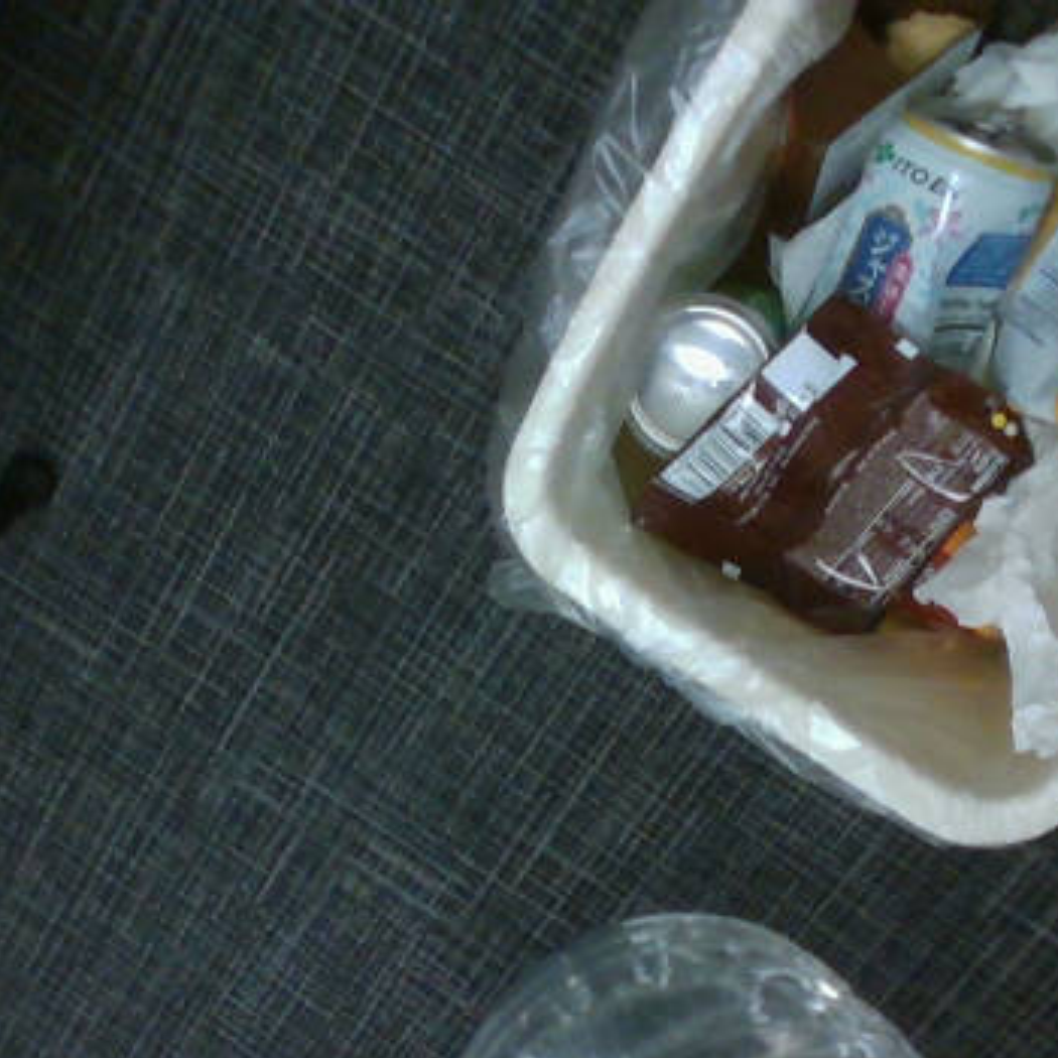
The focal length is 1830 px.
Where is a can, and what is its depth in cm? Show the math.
Pixel: (950, 194)
Endpoints: (854, 198), (1020, 263)
Span in pixels = sqrt((1020 - 854)**2 + (263 - 198)**2) = 178 px
Real span ~ 5.6 cm
Distance from the camera = focal length * real span / span in pixels = 1830 * 5.6 / 178 = 57.6 cm
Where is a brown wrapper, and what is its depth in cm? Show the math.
Pixel: (829, 482)
Endpoints: (740, 578), (939, 367)
Span in pixels = sqrt((939 - 740)**2 + (578 - 367)**2) = 290 px
Real span ~ 9.1 cm
Distance from the camera = focal length * real span / span in pixels = 1830 * 9.1 / 290 = 57.4 cm
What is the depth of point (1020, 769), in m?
0.572
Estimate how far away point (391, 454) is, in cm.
96.0
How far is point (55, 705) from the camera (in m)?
1.066
